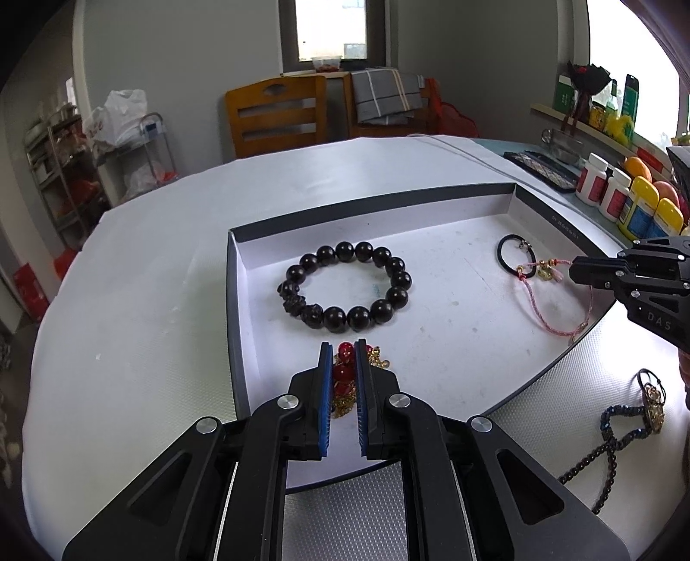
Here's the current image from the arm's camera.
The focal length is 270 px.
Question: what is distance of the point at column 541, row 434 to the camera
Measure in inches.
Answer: It's roughly 4.1 in from the lens.

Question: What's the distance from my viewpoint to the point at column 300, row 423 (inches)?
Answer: About 2.8 in from the camera.

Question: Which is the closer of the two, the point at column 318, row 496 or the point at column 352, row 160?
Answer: The point at column 318, row 496 is in front.

